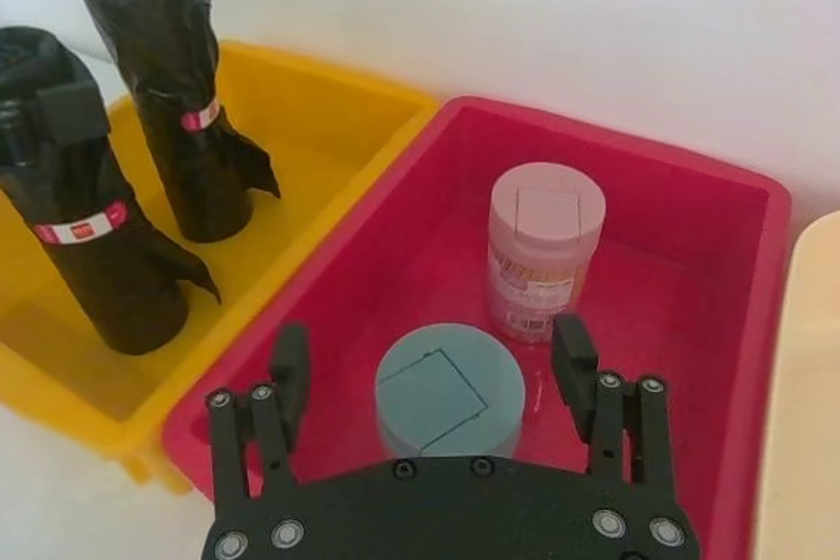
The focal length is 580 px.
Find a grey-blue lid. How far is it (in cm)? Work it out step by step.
Pixel: (450, 385)
Edges: (376, 389), (523, 389)
Apparent size = 523 - 376 = 147 px
Physical size ≈ 4.8 cm
Distance from the camera = focal length · physical size / apparent size = 580 · 4.8 / 147 = 18.9 cm
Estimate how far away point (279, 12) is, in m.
0.390
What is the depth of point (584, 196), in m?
0.254
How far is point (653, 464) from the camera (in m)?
0.124
